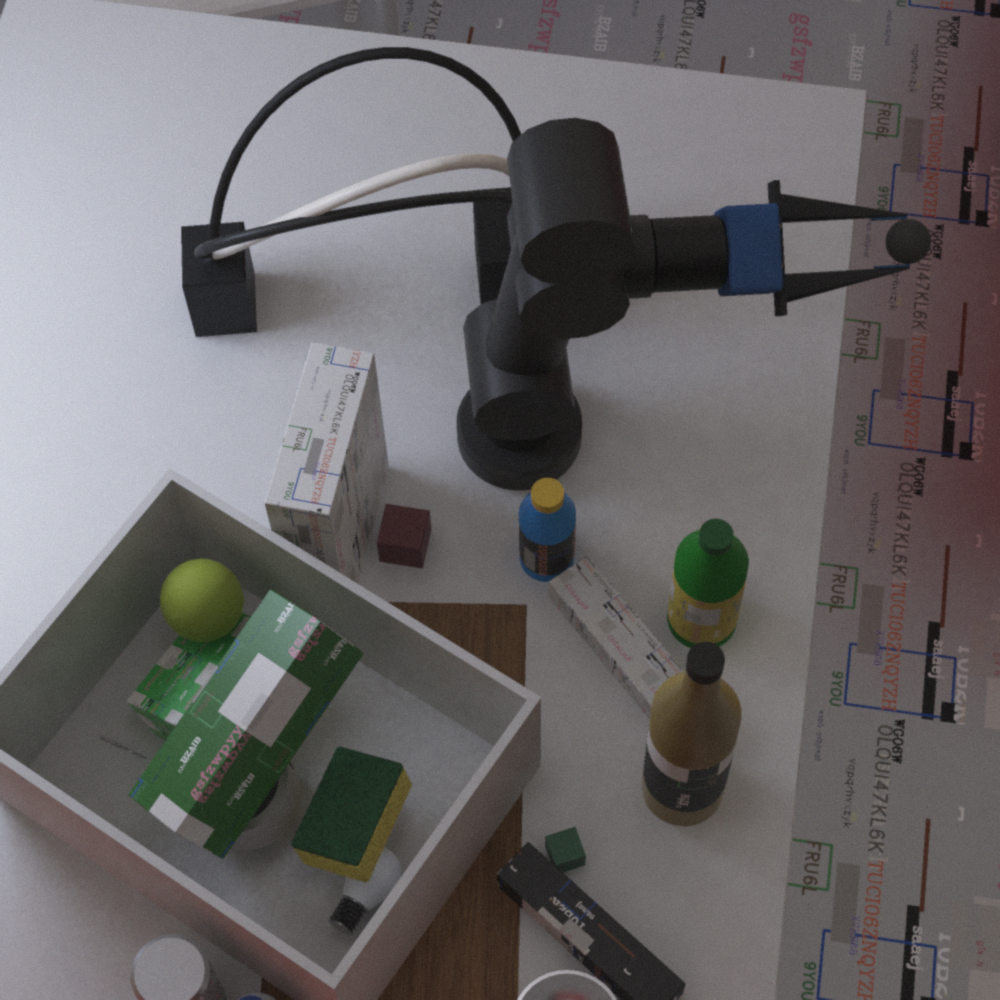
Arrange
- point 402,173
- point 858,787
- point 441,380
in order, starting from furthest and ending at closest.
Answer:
point 858,787 > point 441,380 > point 402,173

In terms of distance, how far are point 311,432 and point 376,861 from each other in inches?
14.97

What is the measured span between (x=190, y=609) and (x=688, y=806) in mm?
474

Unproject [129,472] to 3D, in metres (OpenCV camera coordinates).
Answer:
(-0.366, -0.027, 2.122)

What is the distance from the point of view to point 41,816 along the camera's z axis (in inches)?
75.30

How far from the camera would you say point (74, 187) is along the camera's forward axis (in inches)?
89.69

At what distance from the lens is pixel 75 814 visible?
1.791m

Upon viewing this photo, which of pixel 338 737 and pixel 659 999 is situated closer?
pixel 659 999

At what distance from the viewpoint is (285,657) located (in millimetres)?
1805

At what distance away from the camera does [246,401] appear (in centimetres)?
215.6

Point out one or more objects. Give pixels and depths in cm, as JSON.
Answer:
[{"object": "bottle", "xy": [546, 531], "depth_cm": 197.1}, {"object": "box", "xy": [586, 929], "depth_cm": 186.9}]

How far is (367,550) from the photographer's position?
2079mm

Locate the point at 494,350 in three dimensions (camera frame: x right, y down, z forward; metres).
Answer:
(-0.005, -0.136, 1.953)

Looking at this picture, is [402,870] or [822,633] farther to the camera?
[822,633]

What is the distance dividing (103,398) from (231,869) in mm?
515

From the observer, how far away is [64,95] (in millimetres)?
2333

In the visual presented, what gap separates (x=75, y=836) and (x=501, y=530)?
1.644 ft

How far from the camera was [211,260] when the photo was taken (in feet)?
6.928
